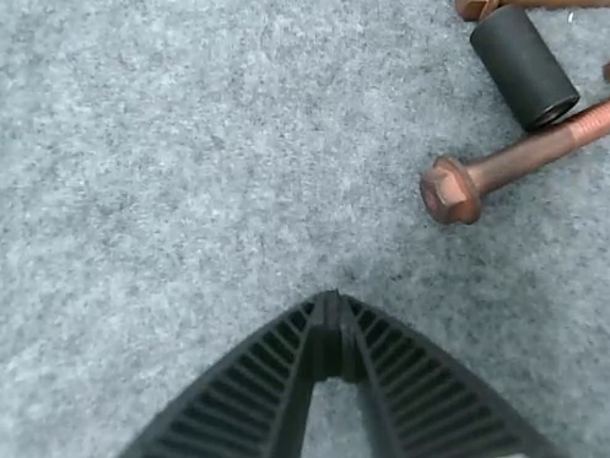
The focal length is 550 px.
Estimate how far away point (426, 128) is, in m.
0.169
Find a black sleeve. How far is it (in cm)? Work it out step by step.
Pixel: (524, 65)
Edges: (488, 17), (555, 119)
Size in pixels = sqrt((555 - 488)^2 + (119 - 17)^2) = 122 px
Physical size ≈ 3.6 cm
Distance = focal length * physical size / size in pixels = 550 * 3.6 / 122 = 16.2 cm
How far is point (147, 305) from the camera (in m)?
0.152
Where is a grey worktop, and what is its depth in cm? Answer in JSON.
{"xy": [155, 103], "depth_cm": 16.9}
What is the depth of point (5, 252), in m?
0.156
